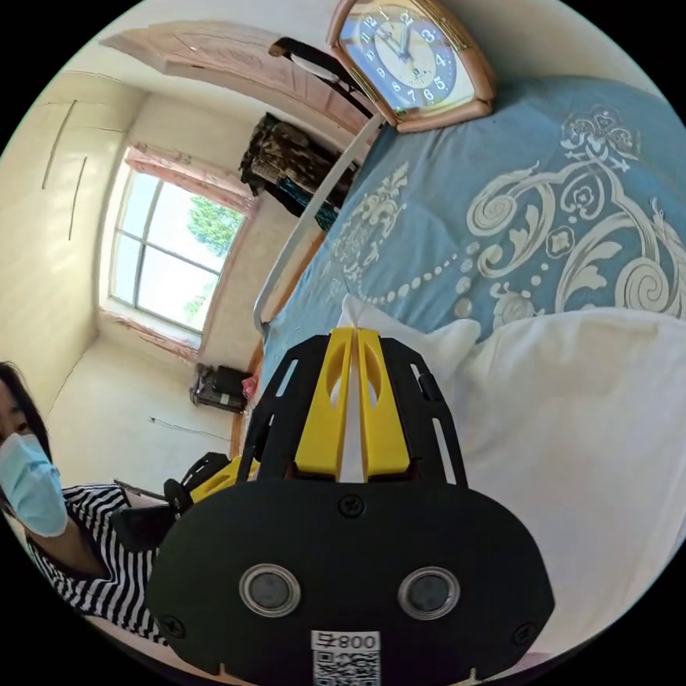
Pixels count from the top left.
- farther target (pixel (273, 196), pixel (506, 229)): pixel (273, 196)
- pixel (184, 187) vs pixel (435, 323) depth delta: 159 centimetres
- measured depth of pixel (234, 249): 255 centimetres
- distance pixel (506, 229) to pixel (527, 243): 3 centimetres
